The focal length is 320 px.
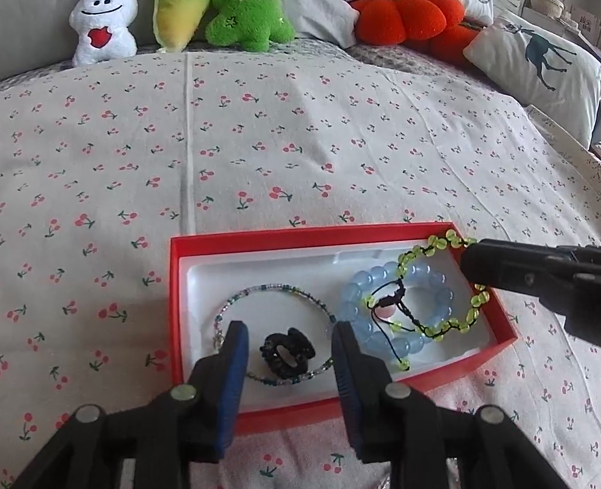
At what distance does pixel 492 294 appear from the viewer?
168mm

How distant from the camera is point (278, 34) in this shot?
49.7 cm

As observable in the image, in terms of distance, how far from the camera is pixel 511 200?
1.113 ft

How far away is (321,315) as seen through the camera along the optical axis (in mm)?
164

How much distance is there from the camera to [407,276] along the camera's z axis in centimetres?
18.2

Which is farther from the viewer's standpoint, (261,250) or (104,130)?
(104,130)

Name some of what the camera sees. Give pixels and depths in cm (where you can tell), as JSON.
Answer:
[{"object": "yellow-green bead bracelet", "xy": [422, 257]}, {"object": "red box", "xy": [218, 241], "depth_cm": 16.3}, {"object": "thin beaded necklace", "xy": [275, 288]}, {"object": "pale blue bead bracelet", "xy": [357, 307]}]

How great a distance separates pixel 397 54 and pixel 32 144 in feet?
2.377

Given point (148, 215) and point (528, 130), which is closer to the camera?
point (148, 215)

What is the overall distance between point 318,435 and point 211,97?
330 mm

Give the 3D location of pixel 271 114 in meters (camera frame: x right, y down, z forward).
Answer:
(-0.030, -0.138, 0.323)

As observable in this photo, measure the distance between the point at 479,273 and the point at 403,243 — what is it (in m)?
0.074

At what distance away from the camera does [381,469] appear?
0.140 m

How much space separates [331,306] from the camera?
168mm

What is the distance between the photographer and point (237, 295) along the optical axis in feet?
0.529

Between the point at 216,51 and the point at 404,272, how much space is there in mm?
505

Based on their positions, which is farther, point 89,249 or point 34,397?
point 89,249

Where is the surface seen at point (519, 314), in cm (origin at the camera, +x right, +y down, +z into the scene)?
(18.6, 5.8, 22.3)
